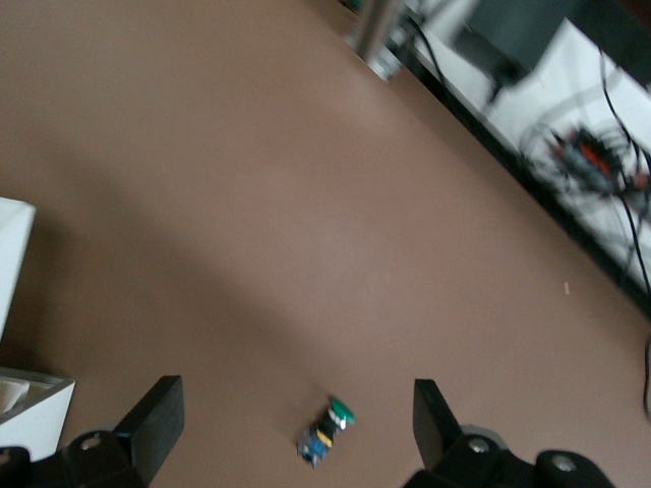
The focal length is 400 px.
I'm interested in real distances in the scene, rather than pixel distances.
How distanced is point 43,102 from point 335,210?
0.40m

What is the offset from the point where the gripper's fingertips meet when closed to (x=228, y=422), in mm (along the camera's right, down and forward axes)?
(-118, 169, 343)

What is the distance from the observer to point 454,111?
0.55 meters

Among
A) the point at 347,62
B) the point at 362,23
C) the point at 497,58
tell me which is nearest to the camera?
the point at 497,58

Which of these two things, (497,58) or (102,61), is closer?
(497,58)

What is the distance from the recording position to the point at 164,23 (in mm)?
512

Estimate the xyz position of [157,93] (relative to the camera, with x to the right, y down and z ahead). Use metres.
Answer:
(-0.222, -0.198, 0.508)

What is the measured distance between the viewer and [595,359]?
0.56 m

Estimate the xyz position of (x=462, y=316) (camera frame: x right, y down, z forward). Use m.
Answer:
(0.186, 0.098, 0.543)

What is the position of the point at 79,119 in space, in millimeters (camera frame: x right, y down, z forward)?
(-317, -161, 497)

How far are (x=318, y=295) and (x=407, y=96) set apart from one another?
300 mm

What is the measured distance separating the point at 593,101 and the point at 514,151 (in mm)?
142

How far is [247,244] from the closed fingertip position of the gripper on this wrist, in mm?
369

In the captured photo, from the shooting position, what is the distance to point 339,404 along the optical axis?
0.50 m

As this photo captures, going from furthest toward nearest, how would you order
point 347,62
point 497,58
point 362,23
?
point 347,62 > point 362,23 > point 497,58

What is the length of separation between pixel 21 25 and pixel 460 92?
57.7 centimetres

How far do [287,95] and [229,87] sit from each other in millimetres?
77

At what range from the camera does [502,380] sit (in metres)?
0.55

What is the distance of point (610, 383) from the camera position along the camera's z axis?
0.56 m

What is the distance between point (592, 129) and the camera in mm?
563

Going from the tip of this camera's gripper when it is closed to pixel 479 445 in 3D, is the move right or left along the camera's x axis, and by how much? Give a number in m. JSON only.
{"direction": "right", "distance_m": 0.051}

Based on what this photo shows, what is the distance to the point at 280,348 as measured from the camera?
20.32 inches

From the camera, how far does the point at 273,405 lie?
51.3 centimetres

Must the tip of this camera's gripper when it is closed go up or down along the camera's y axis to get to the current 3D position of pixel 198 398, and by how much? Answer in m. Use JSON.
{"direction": "down", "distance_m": 0.136}

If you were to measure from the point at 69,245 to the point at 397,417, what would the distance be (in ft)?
1.57

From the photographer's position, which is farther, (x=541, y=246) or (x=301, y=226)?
(x=541, y=246)
